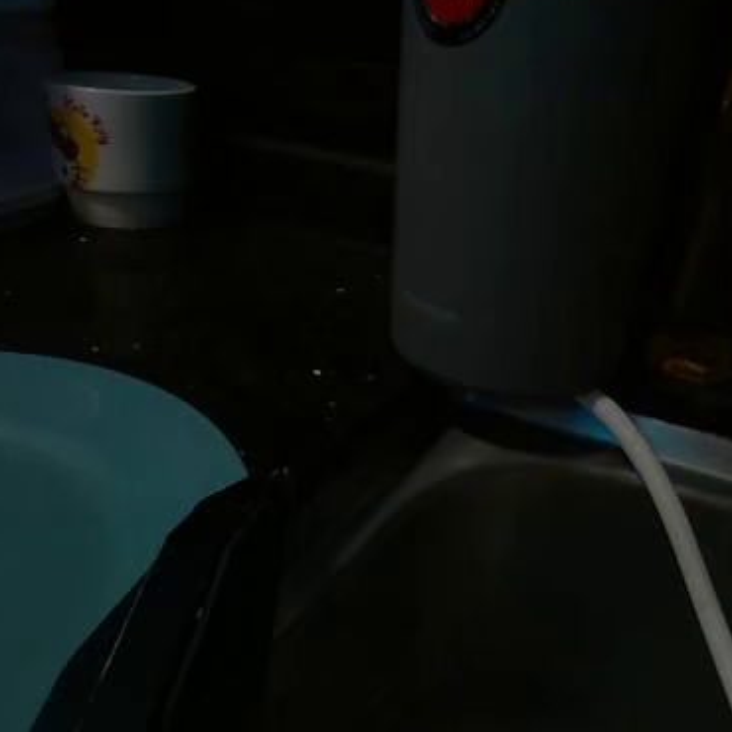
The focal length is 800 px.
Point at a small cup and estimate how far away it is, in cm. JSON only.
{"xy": [121, 127], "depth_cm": 44.7}
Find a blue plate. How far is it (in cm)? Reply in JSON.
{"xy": [16, 483], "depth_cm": 24.2}
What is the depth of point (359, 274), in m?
0.447
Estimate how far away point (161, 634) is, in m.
0.070
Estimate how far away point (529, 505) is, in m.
0.347
